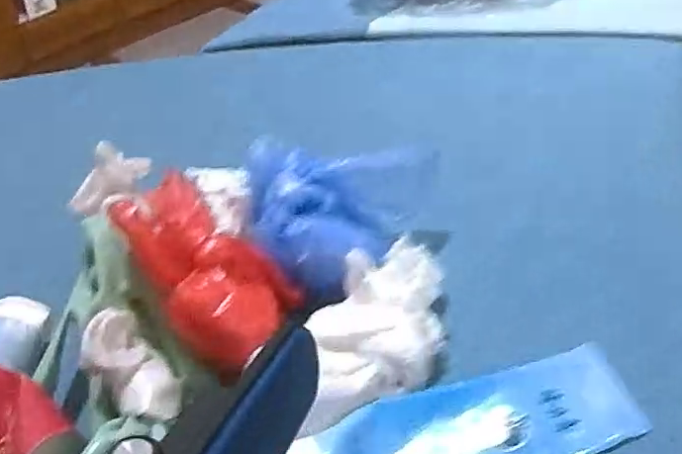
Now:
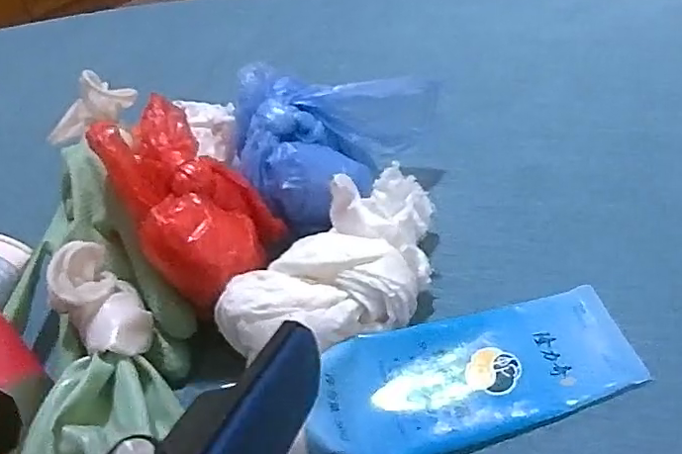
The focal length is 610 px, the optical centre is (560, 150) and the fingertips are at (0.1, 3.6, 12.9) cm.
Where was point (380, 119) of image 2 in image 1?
[387, 188]
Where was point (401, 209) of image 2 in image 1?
[411, 279]
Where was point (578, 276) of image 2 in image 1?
[580, 335]
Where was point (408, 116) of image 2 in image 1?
[413, 184]
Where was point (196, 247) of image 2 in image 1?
[222, 320]
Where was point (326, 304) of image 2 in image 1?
[347, 371]
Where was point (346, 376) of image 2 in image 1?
[369, 436]
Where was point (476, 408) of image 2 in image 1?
out of view
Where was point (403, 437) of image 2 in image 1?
out of view
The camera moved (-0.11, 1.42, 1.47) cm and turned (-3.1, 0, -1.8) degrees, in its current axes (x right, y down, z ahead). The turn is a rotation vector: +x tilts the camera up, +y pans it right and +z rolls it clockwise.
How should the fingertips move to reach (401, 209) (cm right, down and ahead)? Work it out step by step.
Match in image 1: (411, 279)
Lens distortion: too large to triangulate
Estimated depth ≈ 21.3 cm
Right of the camera ≈ -5.7 cm
Down from the camera ≈ 2.1 cm
Offset = (right, down, depth) - fingertips = (-5.7, 2.1, 21.3) - (0.1, 3.6, 12.9) = (-5.8, -1.5, 8.4) cm
Between the fingers? no
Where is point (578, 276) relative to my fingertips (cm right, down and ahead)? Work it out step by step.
Match in image 1: (580, 335)
Lens distortion: too large to triangulate
Estimated depth ≈ 23.2 cm
Right of the camera = (x - centre x) · depth / focal length = (578 - 560) · 23.2 / 610 = 0.7 cm
Down from the camera = (y - centre y) · depth / focal length = (276 - 150) · 23.2 / 610 = 4.8 cm
Offset = (right, down, depth) - fingertips = (0.7, 4.8, 23.2) - (0.1, 3.6, 12.9) = (0.6, 1.2, 10.3) cm
Between the fingers? no
